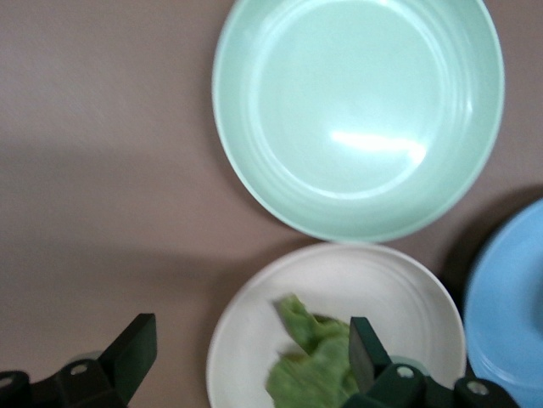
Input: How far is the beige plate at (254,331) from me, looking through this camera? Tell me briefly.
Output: Somewhere near 25.2 centimeters.
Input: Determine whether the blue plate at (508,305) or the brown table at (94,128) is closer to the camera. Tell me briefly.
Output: The brown table, I think.
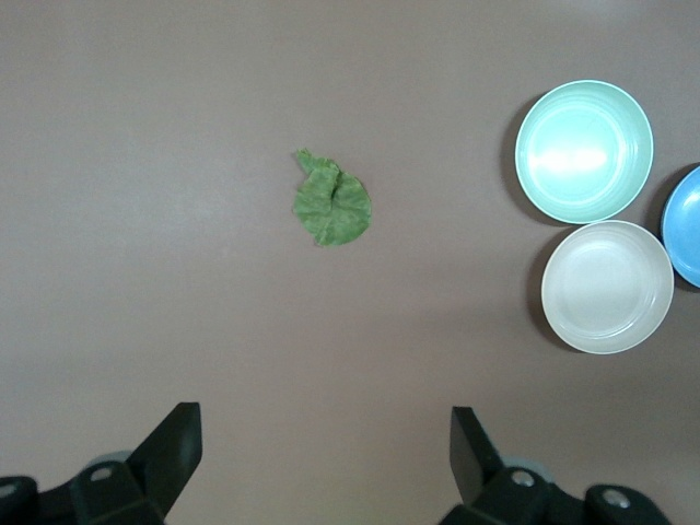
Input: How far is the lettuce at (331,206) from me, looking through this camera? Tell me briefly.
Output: Somewhere near 61.1 centimeters.
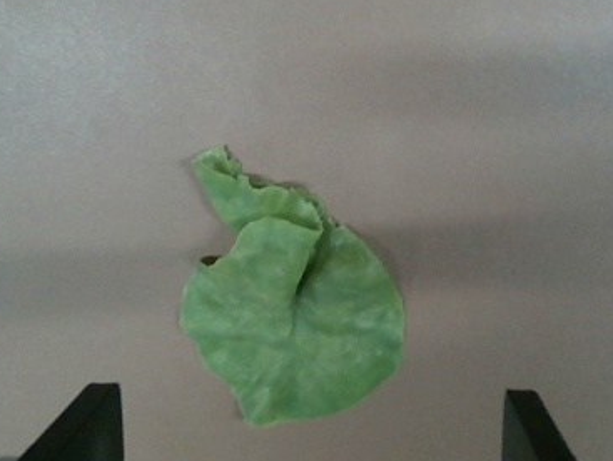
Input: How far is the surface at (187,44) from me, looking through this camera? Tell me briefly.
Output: Somewhere near 30.0 centimeters.
